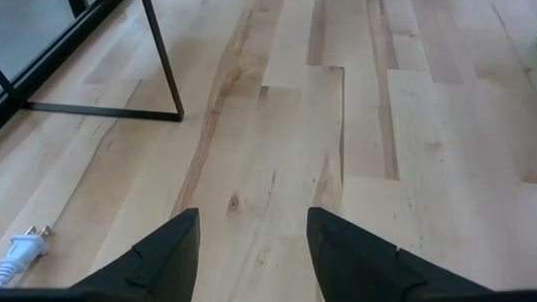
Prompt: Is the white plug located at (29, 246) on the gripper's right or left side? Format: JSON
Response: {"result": "left"}

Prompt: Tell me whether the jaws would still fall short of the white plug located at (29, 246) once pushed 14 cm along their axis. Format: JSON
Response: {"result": false}

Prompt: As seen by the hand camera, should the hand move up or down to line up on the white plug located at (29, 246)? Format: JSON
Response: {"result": "down"}

